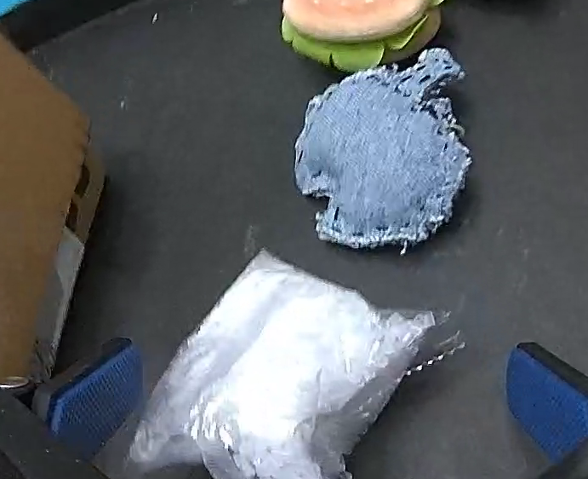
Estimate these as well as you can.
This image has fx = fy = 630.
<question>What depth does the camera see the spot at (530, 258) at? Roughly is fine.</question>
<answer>17 cm</answer>
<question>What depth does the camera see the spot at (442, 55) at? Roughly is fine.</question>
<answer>20 cm</answer>
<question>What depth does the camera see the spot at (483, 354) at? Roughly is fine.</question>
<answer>16 cm</answer>
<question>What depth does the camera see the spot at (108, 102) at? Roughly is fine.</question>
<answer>30 cm</answer>
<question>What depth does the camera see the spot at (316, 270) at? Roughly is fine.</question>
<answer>20 cm</answer>
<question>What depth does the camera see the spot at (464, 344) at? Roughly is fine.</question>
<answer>16 cm</answer>
